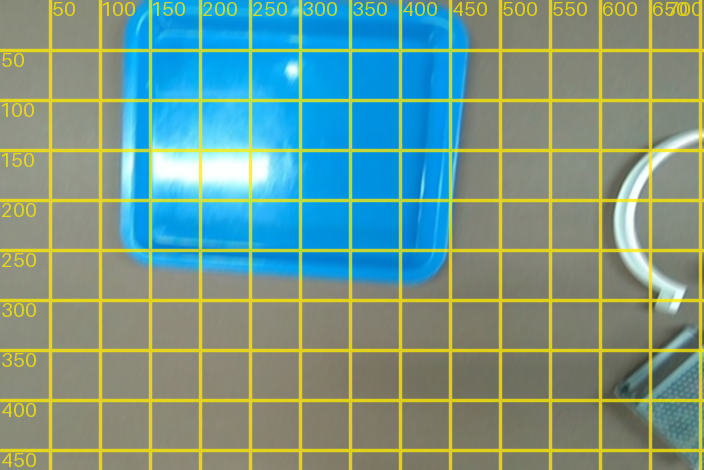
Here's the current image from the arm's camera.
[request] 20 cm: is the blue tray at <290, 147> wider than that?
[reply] yes
